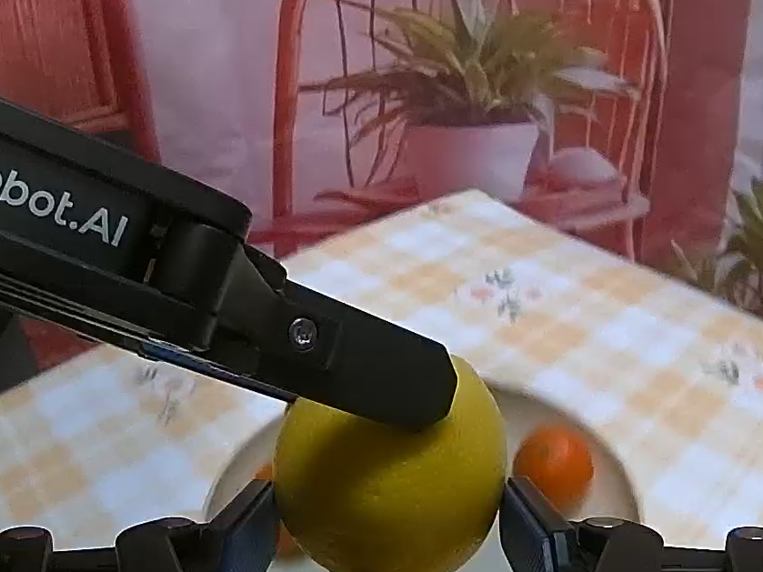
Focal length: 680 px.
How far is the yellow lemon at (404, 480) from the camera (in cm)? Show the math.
Actual size: about 4.7 cm
Opposite edges: (279, 515), (505, 453)
Size in the image = sqrt((505 - 279)^2 + (515 - 453)^2) = 234 px
Distance from the camera = focal length * actual size / size in the image = 680 * 4.7 / 234 = 13.7 cm
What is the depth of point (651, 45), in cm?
64.3
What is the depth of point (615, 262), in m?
0.538
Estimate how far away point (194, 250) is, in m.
0.081
